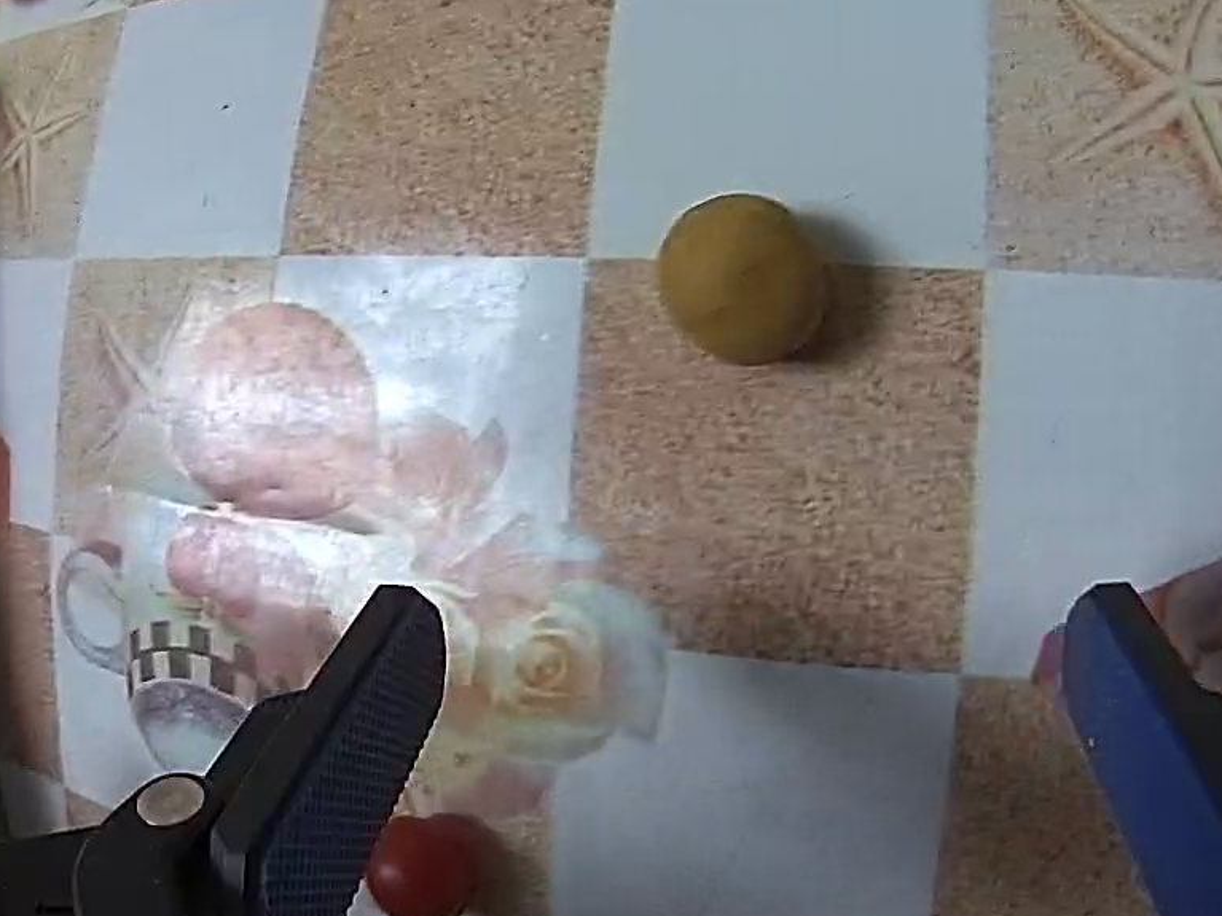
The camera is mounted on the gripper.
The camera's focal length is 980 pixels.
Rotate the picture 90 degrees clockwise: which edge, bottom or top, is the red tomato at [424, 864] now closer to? top
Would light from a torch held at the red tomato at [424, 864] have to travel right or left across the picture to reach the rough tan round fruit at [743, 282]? right
